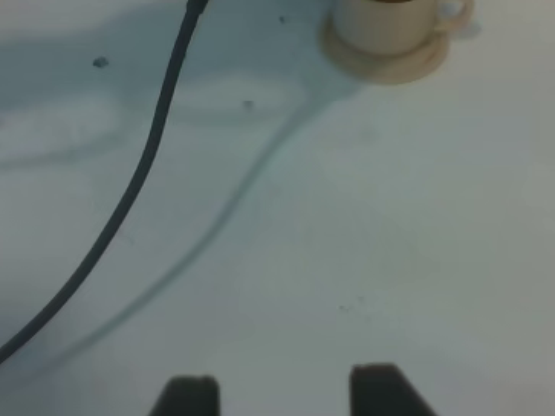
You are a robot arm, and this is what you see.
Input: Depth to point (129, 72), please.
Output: 49.6 cm
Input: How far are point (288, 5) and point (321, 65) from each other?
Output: 5.2 cm
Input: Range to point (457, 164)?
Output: 46.2 cm
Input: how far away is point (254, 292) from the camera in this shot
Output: 41.4 cm
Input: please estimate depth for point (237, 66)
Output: 50.1 cm
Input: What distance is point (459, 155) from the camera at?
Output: 46.5 cm
